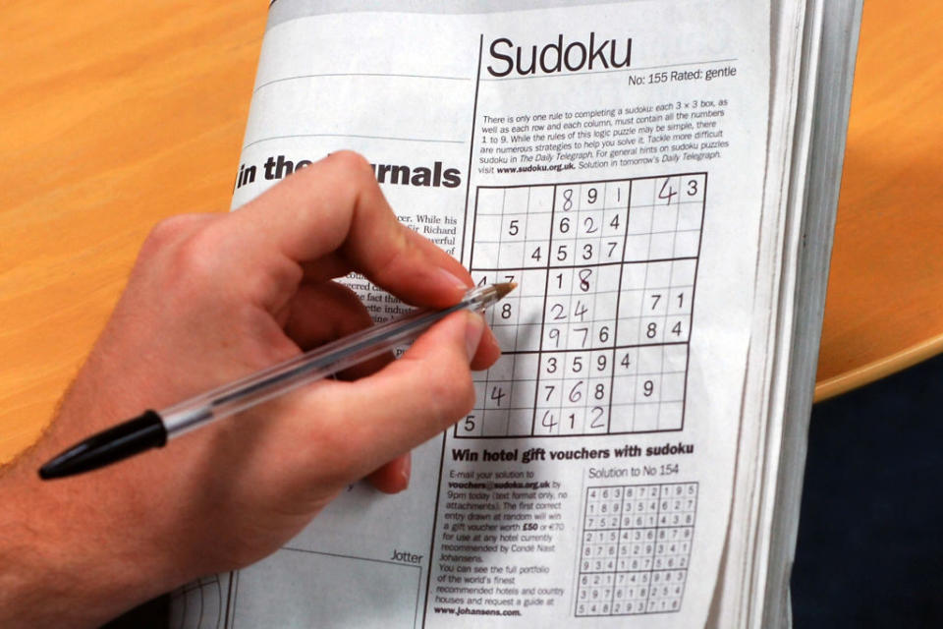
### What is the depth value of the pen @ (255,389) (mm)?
approx. 367 mm

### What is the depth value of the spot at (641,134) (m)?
approx. 0.452 m

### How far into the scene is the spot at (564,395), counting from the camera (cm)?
approx. 43.9 cm

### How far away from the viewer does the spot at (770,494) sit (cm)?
approx. 41.4 cm

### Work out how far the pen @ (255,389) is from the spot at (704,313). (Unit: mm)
approx. 154 mm

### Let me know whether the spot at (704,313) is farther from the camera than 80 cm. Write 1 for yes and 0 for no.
0

